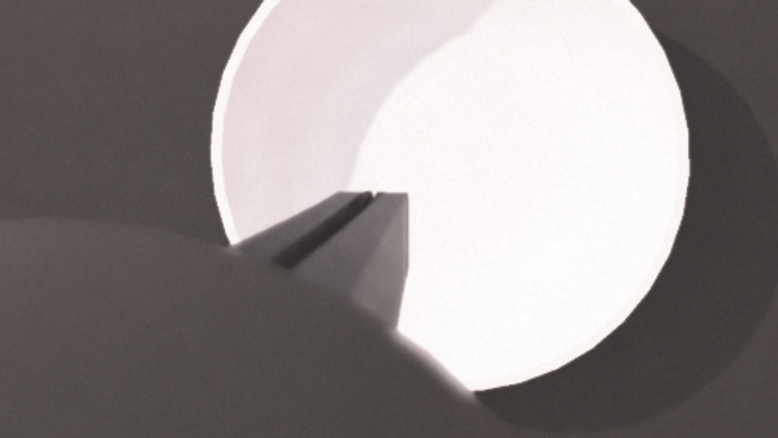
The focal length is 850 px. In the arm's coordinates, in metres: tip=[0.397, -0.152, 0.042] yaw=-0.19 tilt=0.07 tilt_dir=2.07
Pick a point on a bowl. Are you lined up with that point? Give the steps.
Bowl: at (471, 126)
Where the gripper would land: (445, 143)
Gap right in the image ≈ 0.008 m
Gap up in the image ≈ 0.006 m
Image right, in the arm's axes = (cos(yaw), sin(yaw)) = (cos(-0.19), sin(-0.19)) = (0.982, -0.189)
Image up, in the arm's axes = (-sin(yaw), cos(yaw)) = (0.189, 0.982)
Move = gap right × image right + gap up × image up = 0.008 × (0.982, -0.189) + 0.006 × (0.189, 0.982) = (0.009, 0.004) m
Target = tip + move = (0.397, -0.152) + (0.009, 0.004) = (0.406, -0.148) m
Distance to move = √(0.009² + 0.004²) = 0.010 m
Lined up (within 0.02 m)? 0.010 < 0.02, so yes
